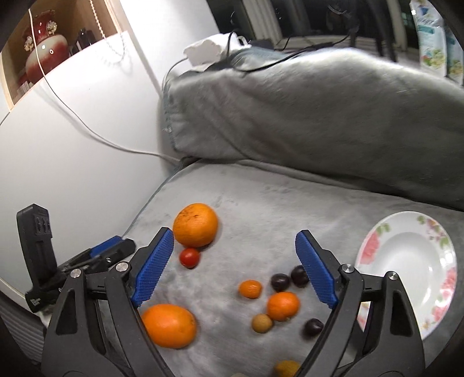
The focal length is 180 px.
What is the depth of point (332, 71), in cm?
15.9
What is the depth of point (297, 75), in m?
0.19
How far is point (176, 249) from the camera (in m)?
0.28
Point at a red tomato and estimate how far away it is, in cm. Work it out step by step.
Location: (189, 258)
Opposite edges: (182, 250), (197, 265)
Size in the image = sqrt((197 - 182)^2 + (265 - 250)^2) = 21 px
Real size: about 3.0 cm
Distance from the camera = focal length * real size / size in the image = 180 * 3.0 / 21 = 25.7 cm
